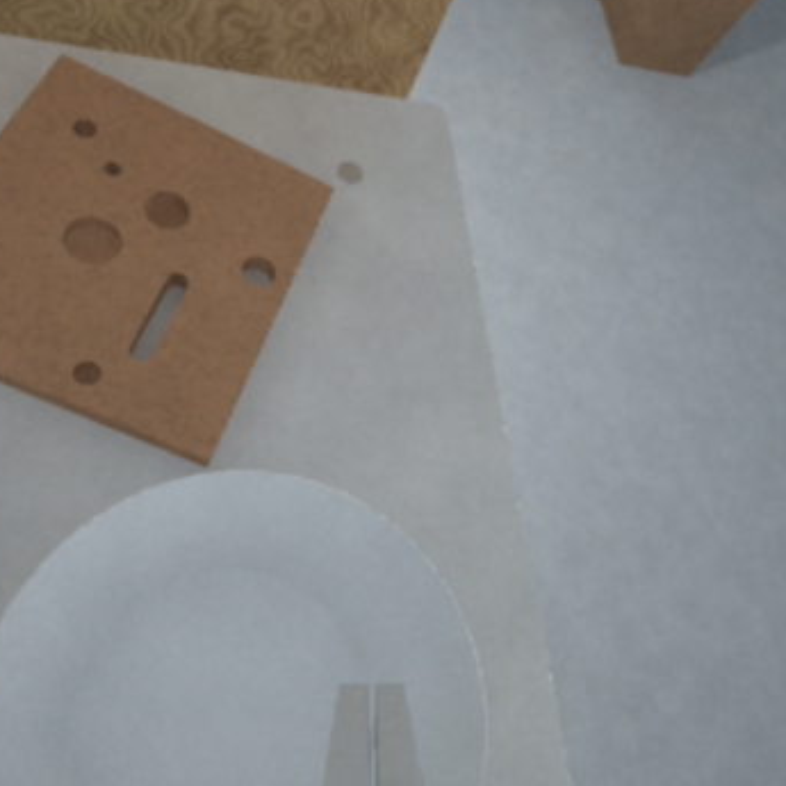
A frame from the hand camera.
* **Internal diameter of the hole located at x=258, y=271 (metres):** 0.021 m
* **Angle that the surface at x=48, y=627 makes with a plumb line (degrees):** 17°
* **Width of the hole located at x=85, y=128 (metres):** 0.014 m
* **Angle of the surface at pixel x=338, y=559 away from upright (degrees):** 17°
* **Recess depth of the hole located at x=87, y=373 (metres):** 0.009 m
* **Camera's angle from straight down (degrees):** 31°
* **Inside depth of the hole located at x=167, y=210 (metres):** 0.013 m
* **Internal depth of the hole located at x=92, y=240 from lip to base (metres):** 0.009 m
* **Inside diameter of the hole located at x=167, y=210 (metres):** 0.027 m
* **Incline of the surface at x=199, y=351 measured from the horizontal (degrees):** 0°
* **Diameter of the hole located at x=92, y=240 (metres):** 0.032 m
